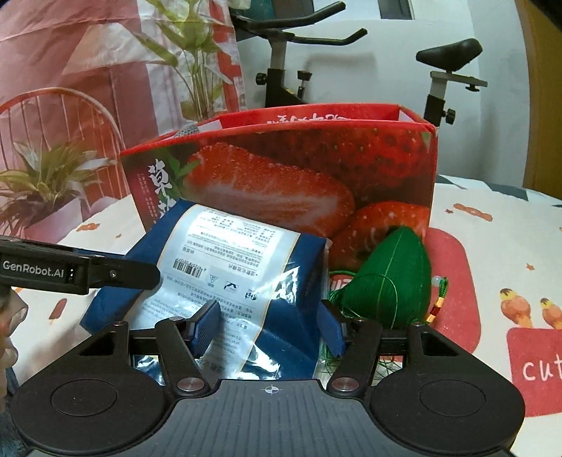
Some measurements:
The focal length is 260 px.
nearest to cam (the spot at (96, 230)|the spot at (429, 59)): the spot at (96, 230)
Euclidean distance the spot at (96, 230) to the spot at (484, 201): 65.9 centimeters
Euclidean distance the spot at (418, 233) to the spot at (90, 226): 52.8 centimeters
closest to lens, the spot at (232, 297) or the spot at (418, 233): the spot at (232, 297)
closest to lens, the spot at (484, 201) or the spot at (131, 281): the spot at (131, 281)
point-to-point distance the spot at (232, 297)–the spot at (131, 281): 6.8 centimeters
